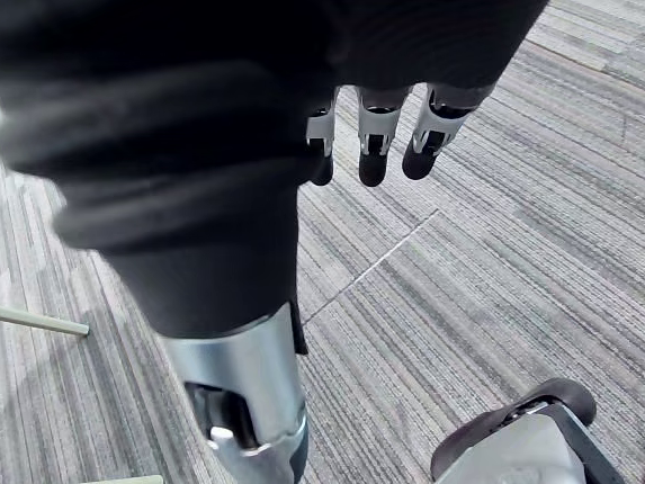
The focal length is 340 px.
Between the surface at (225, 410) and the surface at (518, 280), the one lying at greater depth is the surface at (518, 280).
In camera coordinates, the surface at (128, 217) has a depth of 2 inches.
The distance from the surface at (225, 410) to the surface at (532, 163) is 23 inches.
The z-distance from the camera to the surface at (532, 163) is 20 inches.
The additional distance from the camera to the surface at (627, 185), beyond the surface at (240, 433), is 15 inches.
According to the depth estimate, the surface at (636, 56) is 20 inches from the camera.
